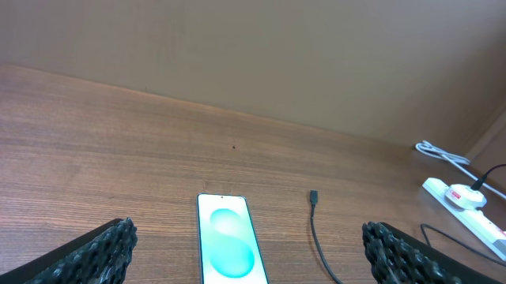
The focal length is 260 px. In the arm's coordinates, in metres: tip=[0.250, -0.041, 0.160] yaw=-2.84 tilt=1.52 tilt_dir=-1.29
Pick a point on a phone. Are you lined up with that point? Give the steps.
Phone: pixel (231, 256)
Where the gripper would land if it went straight down: below the image
Error right in the image ≈ 0.031 m
Error up in the image ≈ 0.118 m
Image right, in the arm's axes = (cos(yaw), sin(yaw)) = (cos(-2.84), sin(-2.84)) = (-0.955, -0.297)
Image up, in the arm's axes = (-sin(yaw), cos(yaw)) = (0.297, -0.955)
Move = error right × image right + error up × image up = 0.031 × (-0.955, -0.297) + 0.118 × (0.297, -0.955) = (0.005, -0.122) m
Goal = tip + move = (0.250, -0.041) + (0.005, -0.122) = (0.255, -0.163) m
Distance to move = √(0.005² + (-0.122)²) = 0.122 m
Lined up (within 0.02 m)? 0.122 ≥ 0.02, so no
